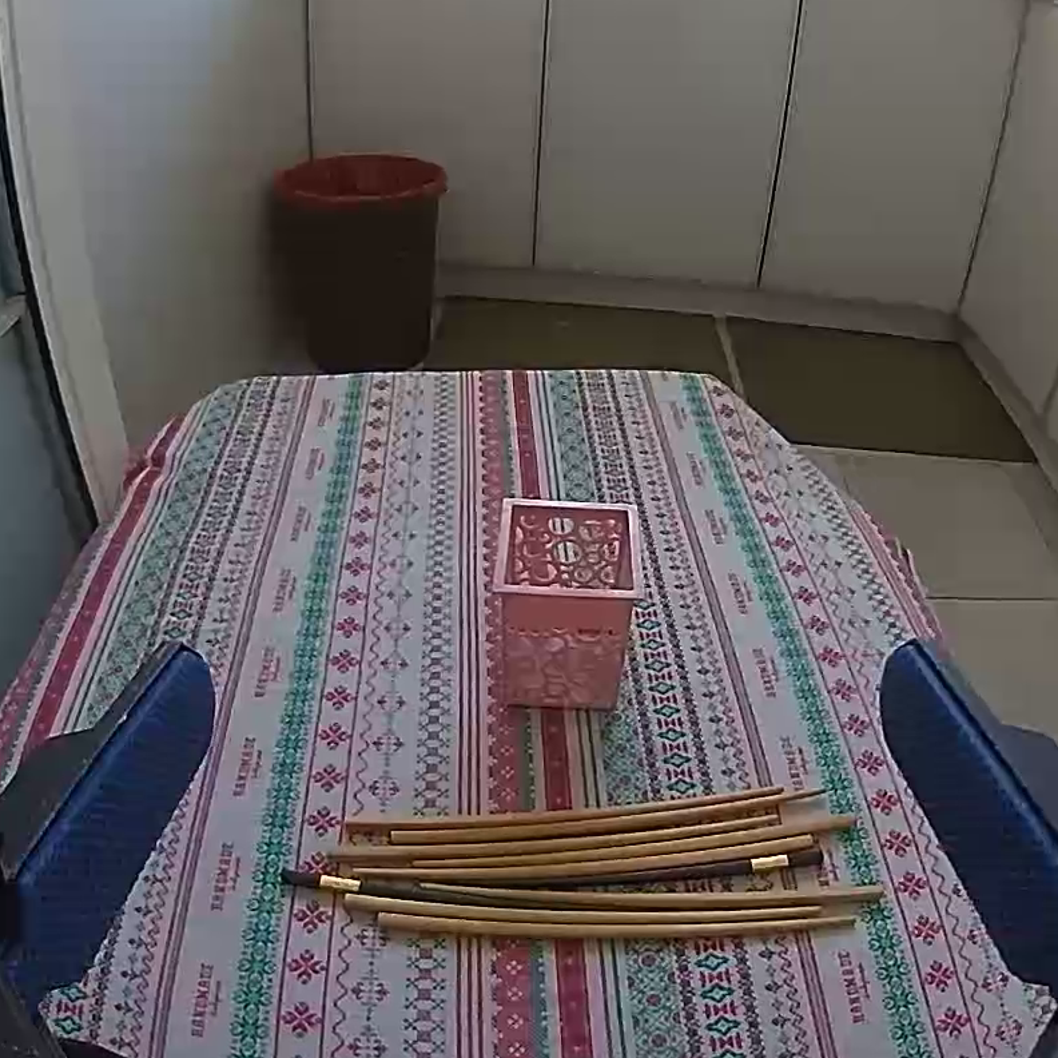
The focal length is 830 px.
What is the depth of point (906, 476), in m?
1.14
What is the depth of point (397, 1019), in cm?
30.1
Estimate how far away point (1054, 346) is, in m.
1.09
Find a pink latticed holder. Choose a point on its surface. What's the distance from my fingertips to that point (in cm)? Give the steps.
Where the fingertips would meet: pixel (551, 637), depth ≈ 13.1 cm
Pink latticed holder: pixel (563, 607), depth ≈ 41.9 cm
Ahead = object depth − fingertip depth = 41.9 − 13.1 = 28.8 cm
Right of the fingertips ≈ 0.6 cm
Down from the fingertips ≈ 6.0 cm
Distance = √(ahead² + right² + down²) = √(28.8² + 0.6² + 6.0²) = 29.4 cm
